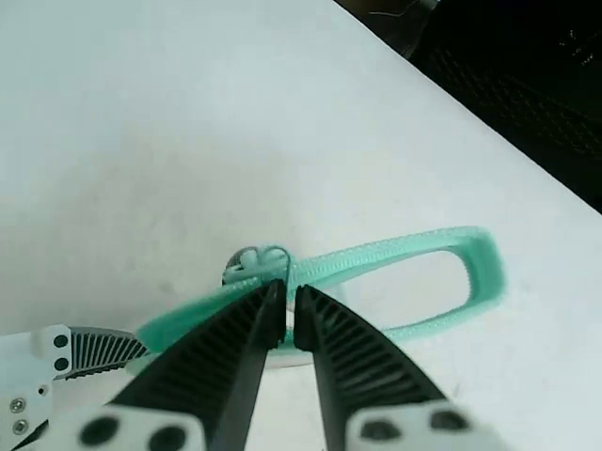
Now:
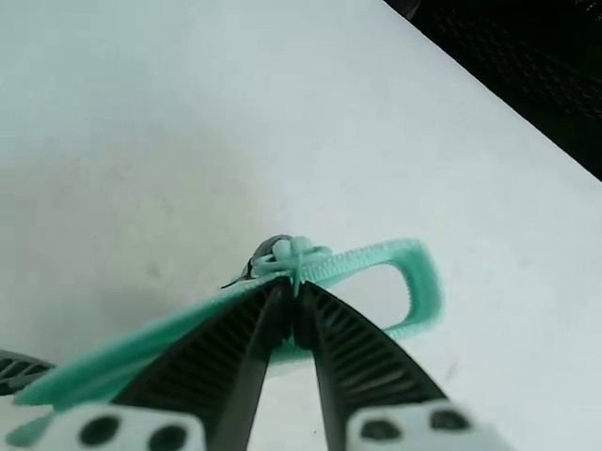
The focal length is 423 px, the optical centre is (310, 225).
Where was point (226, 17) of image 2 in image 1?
[237, 115]
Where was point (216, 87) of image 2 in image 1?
[227, 170]
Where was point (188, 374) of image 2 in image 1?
on the gripper
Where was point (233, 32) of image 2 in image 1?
[243, 127]
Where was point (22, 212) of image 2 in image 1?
[48, 273]
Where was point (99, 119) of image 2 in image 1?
[125, 194]
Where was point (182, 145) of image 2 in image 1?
[195, 216]
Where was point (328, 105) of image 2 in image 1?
[321, 186]
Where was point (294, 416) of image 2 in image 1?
out of view
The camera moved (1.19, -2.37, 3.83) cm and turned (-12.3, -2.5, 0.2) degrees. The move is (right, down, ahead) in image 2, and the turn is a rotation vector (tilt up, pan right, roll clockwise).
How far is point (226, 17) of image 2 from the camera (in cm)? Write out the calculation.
In image 1: (237, 115)
Lens distortion: small
Without the rotation = (237, 115) rotated by (12.3, 2.5, -0.2) degrees = (250, 12)
Disparity in x = 250 − 226 = 24 px
Pixels from centre = 250 − 310 = -60 px
Depth = (focal length × move right − pixels from centre × move ahead) / disparity = (423 × 1.19 − (-60) × 3.83) / 24 = (503.37 − (-229.8)) / 24 = 733.17 / 24 = 30.5 cm
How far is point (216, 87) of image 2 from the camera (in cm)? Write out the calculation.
In image 1: (227, 170)
Lens distortion: small
Without the rotation = (227, 170) rotated by (12.3, 2.5, -0.2) degrees = (242, 75)
Disparity in x = 242 − 216 = 26 px
Pixels from centre = 242 − 310 = -68 px
Depth = (focal length × move right − pixels from centre × move ahead) / disparity = (423 × 1.19 − (-68) × 3.83) / 26 = (503.37 − (-260.44)) / 26 = 763.81 / 26 = 29.4 cm
